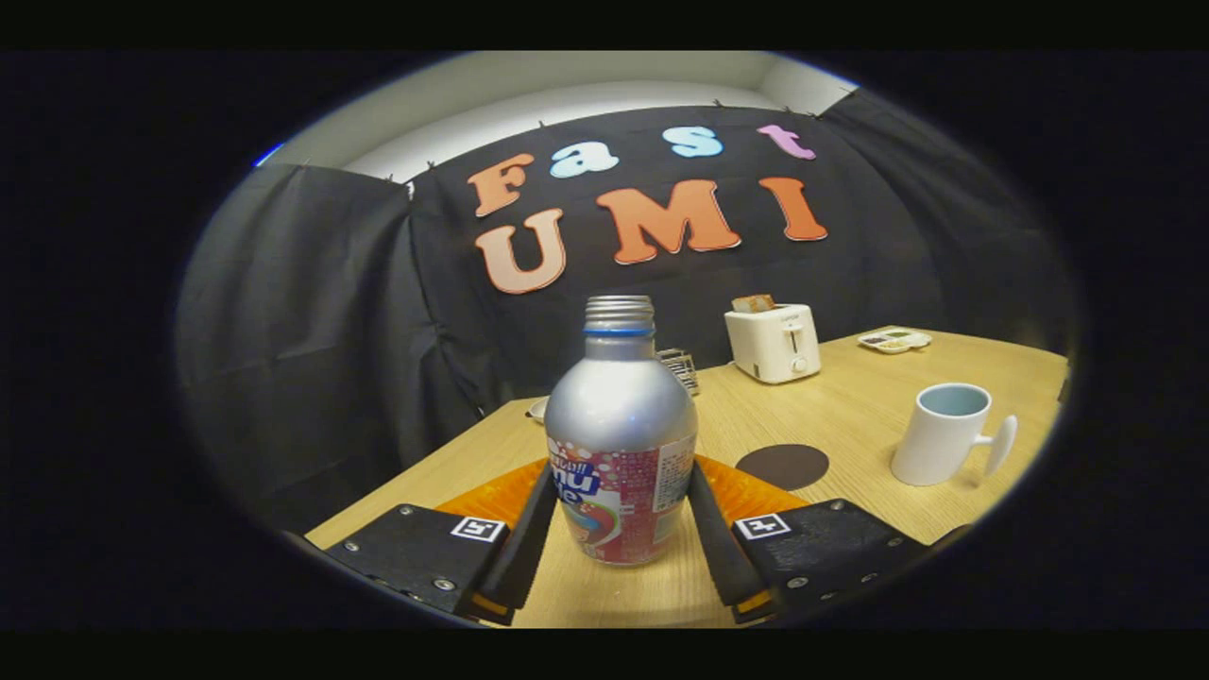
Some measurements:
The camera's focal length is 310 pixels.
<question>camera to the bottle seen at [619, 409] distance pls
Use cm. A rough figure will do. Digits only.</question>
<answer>10</answer>
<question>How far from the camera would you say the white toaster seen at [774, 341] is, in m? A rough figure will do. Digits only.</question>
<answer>0.46</answer>
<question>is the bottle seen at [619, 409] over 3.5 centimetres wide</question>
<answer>Yes.</answer>
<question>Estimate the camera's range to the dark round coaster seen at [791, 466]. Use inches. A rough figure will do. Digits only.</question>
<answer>10</answer>
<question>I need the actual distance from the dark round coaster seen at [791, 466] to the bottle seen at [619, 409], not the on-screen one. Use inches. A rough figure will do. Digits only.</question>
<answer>10</answer>
